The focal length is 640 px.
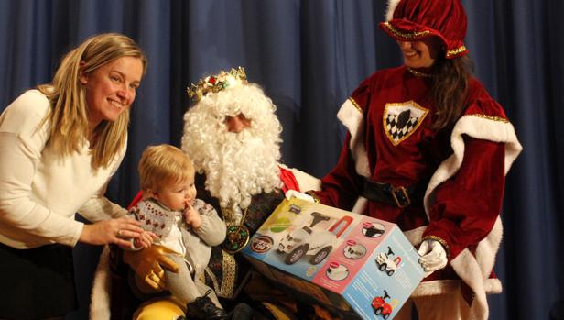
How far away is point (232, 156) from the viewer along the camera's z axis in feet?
8.33

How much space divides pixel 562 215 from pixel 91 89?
2.16 meters

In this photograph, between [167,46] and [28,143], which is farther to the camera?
[167,46]

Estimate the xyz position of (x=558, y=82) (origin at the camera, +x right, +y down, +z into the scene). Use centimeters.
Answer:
(127, -36, 296)

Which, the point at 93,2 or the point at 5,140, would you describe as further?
the point at 93,2

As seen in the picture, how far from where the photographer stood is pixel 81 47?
2.07 metres

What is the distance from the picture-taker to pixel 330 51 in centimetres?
288

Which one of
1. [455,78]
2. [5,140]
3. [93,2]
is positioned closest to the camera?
[5,140]

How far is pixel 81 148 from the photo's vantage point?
2068 millimetres

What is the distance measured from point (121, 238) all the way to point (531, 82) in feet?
6.42

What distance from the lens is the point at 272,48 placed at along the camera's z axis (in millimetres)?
2914

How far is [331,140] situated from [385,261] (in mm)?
1071

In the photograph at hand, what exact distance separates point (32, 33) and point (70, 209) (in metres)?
1.11

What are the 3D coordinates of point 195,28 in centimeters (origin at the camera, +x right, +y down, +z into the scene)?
(-38, -58, 285)

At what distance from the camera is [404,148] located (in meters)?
2.32

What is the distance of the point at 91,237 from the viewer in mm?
2016

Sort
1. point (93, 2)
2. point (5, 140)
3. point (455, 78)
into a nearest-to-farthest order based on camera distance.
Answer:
point (5, 140) < point (455, 78) < point (93, 2)

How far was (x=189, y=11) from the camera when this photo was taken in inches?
113

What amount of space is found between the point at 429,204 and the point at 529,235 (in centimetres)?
86

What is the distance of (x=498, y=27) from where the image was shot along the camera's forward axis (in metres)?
3.04

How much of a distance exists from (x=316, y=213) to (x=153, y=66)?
1.10 metres

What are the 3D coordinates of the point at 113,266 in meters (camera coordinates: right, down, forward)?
(-0.62, 0.39, 2.37)

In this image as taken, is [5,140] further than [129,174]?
No
